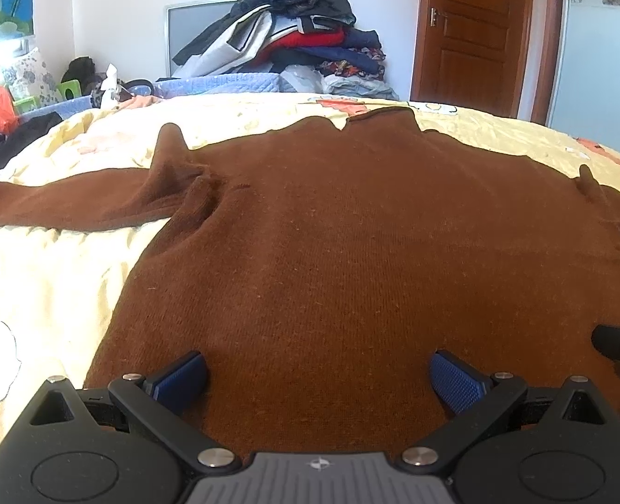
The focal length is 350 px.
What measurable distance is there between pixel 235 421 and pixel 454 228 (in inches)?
7.79

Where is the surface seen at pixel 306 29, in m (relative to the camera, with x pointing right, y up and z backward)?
(-0.032, 1.234, -1.654)

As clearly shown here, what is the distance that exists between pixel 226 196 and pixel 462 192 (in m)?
0.20

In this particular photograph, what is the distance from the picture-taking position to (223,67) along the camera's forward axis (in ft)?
5.49

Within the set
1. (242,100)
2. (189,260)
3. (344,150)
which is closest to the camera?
(189,260)

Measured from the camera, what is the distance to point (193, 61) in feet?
5.95

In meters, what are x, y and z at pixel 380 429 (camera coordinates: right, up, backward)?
(0.028, -0.070, -0.124)

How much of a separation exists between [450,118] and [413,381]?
0.57 meters

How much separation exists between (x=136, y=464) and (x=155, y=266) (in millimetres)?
160

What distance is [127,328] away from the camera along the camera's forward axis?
15.8 centimetres

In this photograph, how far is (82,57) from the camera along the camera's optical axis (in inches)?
77.24

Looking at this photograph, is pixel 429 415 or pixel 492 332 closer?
pixel 429 415

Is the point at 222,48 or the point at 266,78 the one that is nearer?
the point at 266,78

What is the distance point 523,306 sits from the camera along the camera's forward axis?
6.99 inches

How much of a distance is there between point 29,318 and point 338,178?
260 mm

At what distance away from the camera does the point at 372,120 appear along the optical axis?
15.78 inches

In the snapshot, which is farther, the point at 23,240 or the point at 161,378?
the point at 23,240

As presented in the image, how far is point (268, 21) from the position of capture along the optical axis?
5.333ft

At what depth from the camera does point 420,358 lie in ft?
0.50

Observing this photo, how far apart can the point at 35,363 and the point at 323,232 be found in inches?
7.74

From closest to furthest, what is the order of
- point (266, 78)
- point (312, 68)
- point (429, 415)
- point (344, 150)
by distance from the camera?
point (429, 415) → point (344, 150) → point (266, 78) → point (312, 68)

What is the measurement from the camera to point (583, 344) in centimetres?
15.1

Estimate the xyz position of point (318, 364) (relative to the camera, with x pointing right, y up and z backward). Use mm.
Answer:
(4, -50, -149)
